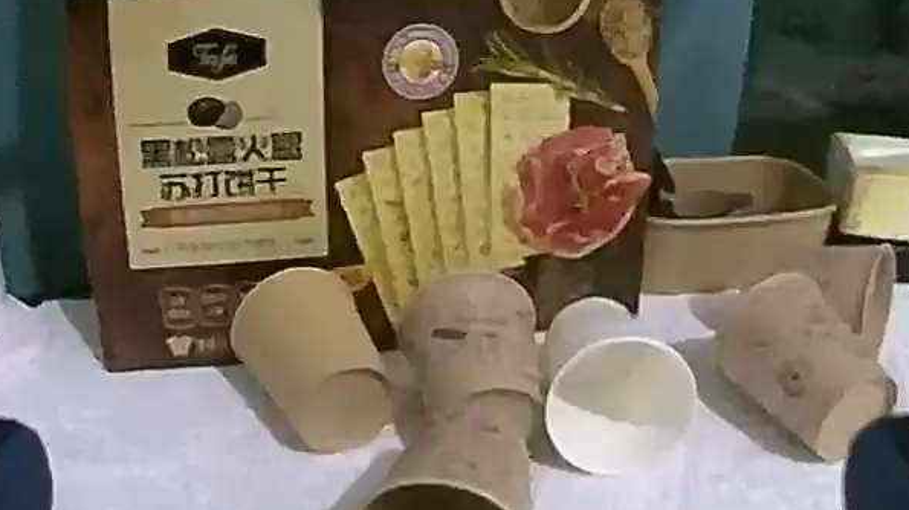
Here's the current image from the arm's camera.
If someone said the brown paper cup near (298, 335) is to the right of the white cup near (621, 390) in this photo, would they be right?
[1] yes
[2] no
-> [2]
Which side of the white cup near (621, 390), left or right, should a spoon go if it must sit between the white cup near (621, 390) and the brown paper cup near (298, 335) in the picture?
[1] left
[2] right
-> [1]
